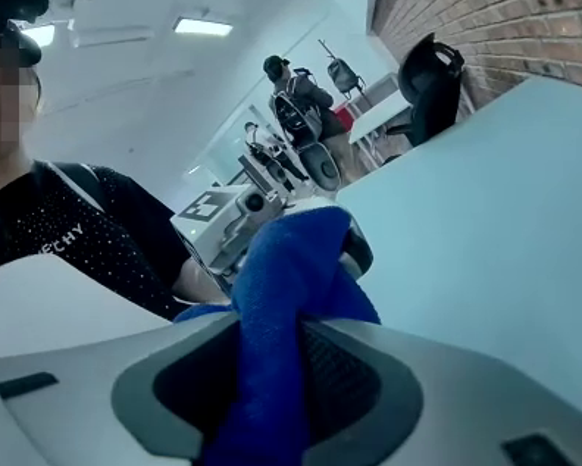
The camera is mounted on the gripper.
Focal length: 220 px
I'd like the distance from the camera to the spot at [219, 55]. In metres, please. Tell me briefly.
Somewhere near 3.32 m.
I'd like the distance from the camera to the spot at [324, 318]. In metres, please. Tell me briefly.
Somewhere near 0.10 m.
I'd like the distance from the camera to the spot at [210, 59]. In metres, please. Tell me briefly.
Somewhere near 3.36 m.
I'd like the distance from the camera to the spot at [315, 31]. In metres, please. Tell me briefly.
Somewhere near 2.87 m.
